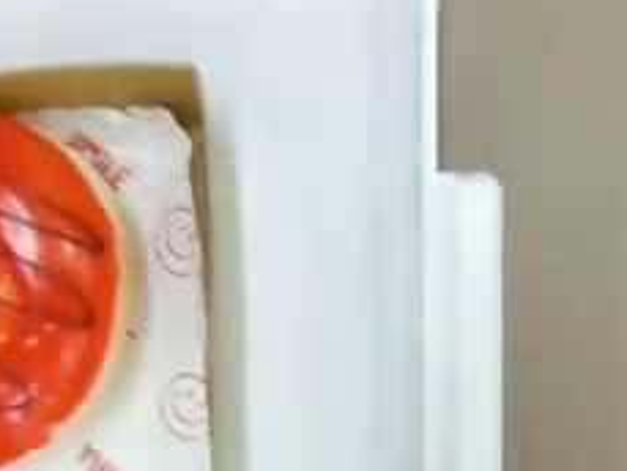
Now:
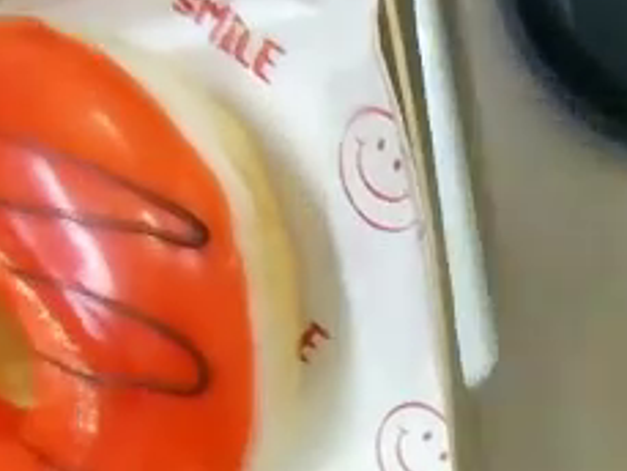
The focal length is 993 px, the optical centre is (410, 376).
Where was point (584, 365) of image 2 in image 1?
out of view
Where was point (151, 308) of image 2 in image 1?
moved
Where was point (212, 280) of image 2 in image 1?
moved
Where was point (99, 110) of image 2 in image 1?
moved
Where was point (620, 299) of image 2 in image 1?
out of view
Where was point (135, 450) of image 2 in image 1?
moved
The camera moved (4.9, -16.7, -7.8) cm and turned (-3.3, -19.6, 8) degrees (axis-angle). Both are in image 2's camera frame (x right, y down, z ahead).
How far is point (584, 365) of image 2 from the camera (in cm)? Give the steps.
Same point in image 1: out of view, so can't triangulate
Depth by eye ≈ 28.9 cm
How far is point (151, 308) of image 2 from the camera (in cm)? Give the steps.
Same point in image 1: it moved, so can't triangulate
Depth by eye ≈ 12.4 cm
